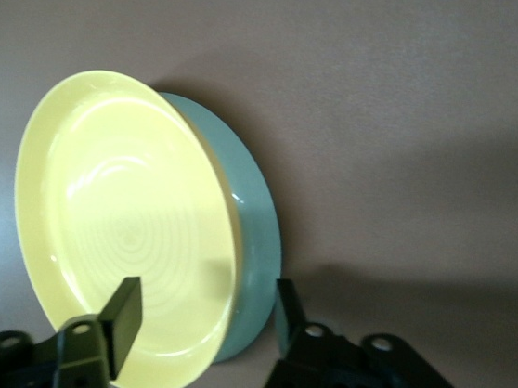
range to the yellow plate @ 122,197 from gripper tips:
9.4cm
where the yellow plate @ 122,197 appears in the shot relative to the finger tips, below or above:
above
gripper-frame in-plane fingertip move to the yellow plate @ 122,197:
left 5.9cm, up 3.3cm
